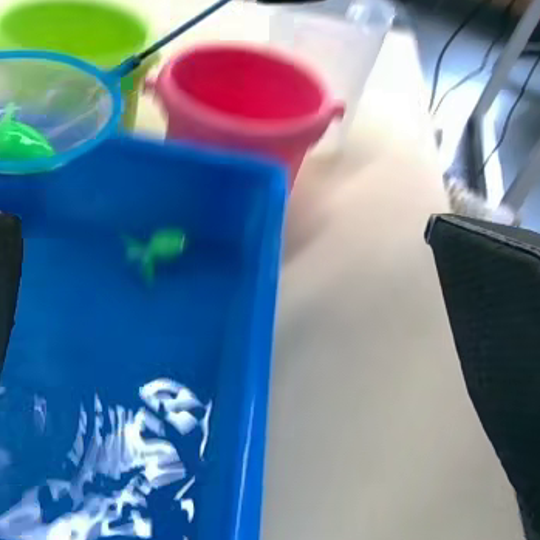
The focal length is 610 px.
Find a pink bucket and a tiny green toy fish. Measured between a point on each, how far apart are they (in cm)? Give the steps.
Pink bucket: at (231, 96), depth ≈ 42.8 cm
Tiny green toy fish: at (166, 243), depth ≈ 36.7 cm
Offset in the image plane ≈ 11.3 cm
Depth offset = 42.8 − 36.7 = 6.1 cm
Total distance = √(offset in the image plane² + depth offset²) = √(11.3² + 6.1²) = 12.8 cm
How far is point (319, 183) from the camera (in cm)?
48.4
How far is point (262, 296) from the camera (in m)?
0.28
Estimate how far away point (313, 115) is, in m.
0.37
